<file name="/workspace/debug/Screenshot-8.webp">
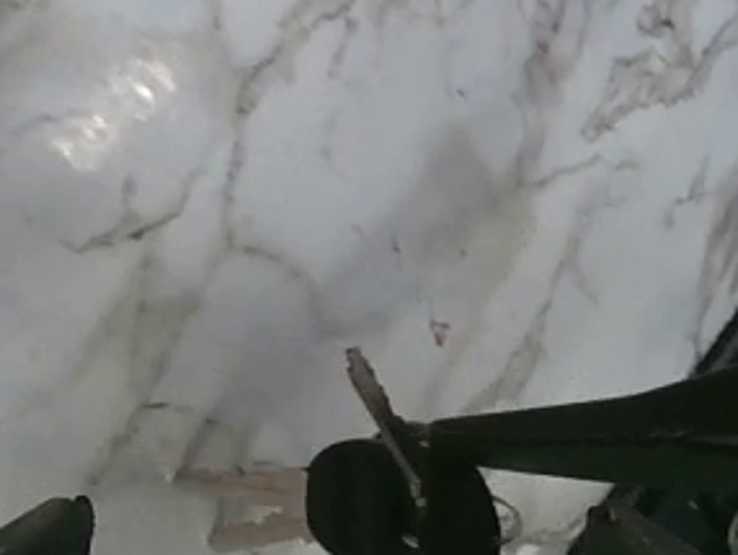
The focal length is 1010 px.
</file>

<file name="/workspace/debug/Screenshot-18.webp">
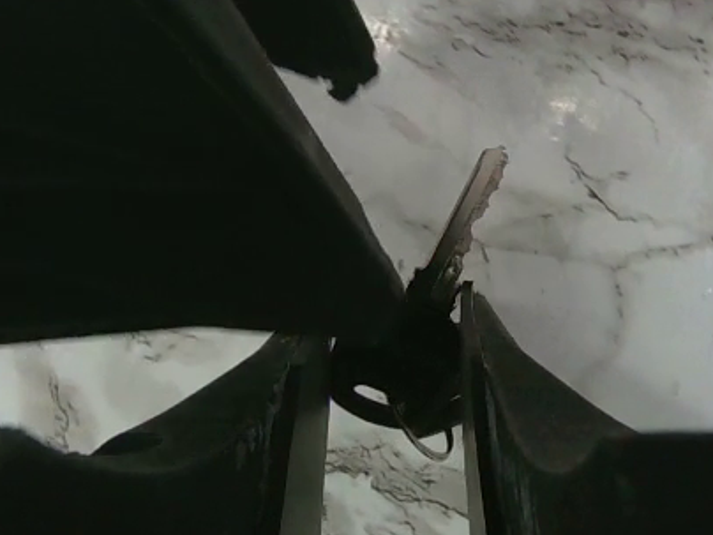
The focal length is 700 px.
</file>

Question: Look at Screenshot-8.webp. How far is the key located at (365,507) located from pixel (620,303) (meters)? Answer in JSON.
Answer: {"value_m": 0.182}

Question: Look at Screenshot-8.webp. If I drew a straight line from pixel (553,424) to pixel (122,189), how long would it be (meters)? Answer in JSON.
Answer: {"value_m": 0.104}

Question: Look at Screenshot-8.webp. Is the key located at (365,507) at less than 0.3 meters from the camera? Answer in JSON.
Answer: {"value": true}

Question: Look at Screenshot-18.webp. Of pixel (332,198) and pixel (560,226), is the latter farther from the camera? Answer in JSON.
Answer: {"value": true}

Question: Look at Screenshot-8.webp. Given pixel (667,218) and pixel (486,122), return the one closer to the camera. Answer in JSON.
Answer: {"value": "pixel (486,122)"}

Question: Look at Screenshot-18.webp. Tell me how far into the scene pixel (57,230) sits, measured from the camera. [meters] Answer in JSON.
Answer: {"value_m": 0.082}

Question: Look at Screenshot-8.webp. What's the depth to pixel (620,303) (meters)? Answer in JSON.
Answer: {"value_m": 0.339}

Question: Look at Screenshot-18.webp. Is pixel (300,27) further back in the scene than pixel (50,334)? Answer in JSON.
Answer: {"value": true}

